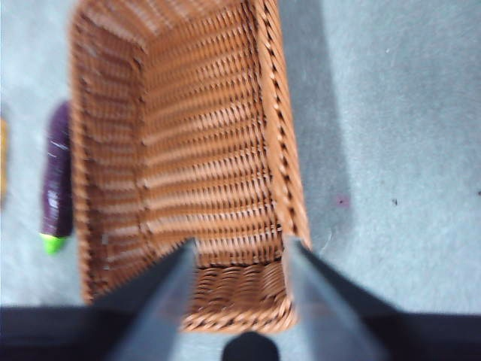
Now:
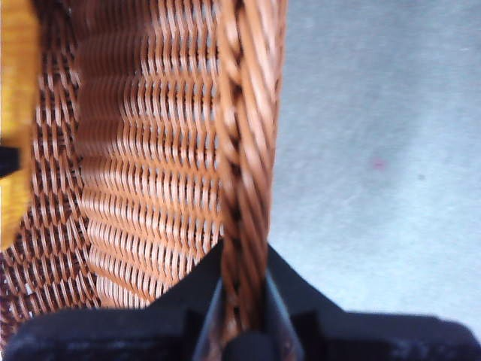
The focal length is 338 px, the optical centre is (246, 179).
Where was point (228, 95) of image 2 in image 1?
moved
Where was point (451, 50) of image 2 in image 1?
[373, 56]
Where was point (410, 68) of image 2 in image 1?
[337, 90]
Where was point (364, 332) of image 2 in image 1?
on the gripper
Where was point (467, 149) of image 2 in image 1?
[437, 153]
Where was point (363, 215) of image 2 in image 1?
[344, 265]
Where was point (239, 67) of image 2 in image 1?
moved
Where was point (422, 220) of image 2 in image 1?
[418, 254]
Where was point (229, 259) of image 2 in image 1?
on the gripper
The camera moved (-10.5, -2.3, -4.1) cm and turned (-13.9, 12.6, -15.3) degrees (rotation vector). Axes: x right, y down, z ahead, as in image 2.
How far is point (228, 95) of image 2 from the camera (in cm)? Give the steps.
Match in image 1: it moved, so can't triangulate
Depth ≈ 8.9 cm
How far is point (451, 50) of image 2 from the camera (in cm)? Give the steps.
Match in image 1: (373, 56)
Lens distortion: small
Corrected for the turn = (373, 56) rotated by (13.9, -12.6, 15.3) degrees = (343, -2)
Parallax in x = 343 − 451 = -108 px
Pixels from centre = 343 − 246 = 97 px
Depth = (focal length × move right − pixels from centre × move ahead) ÷ parallax = (338 × (-10.5) − 97 × (-4.1)) ÷ (-108) = (-3549 − (-397.7)) ÷ (-108) = -3151.3 ÷ (-108) = 29.2 cm
